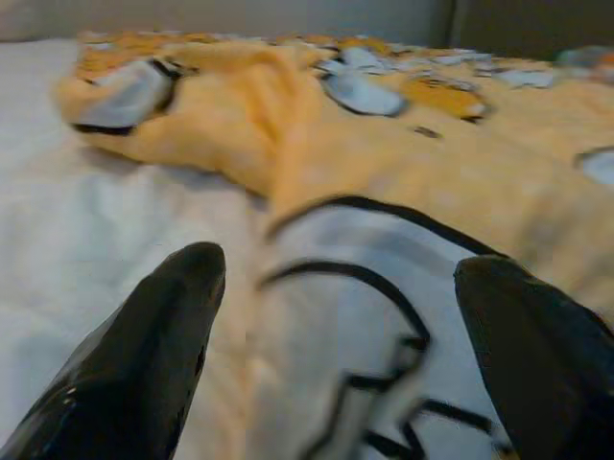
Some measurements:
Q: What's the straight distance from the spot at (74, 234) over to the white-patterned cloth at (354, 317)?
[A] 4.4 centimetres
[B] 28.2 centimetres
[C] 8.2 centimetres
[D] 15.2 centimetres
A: [D] 15.2 centimetres
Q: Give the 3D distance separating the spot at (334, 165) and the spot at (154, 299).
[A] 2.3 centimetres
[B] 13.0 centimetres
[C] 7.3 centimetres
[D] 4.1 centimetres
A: [B] 13.0 centimetres
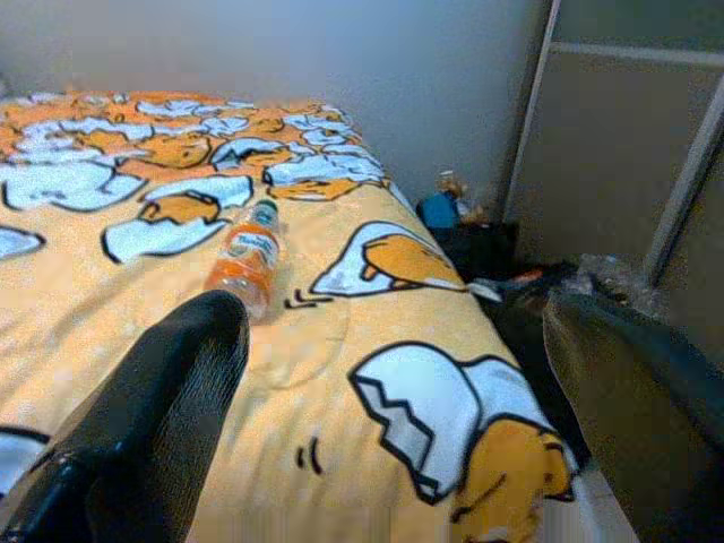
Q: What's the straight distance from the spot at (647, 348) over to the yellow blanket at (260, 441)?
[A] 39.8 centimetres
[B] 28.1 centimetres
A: [B] 28.1 centimetres
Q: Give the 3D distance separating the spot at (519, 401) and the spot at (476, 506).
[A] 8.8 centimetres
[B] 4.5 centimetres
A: [A] 8.8 centimetres
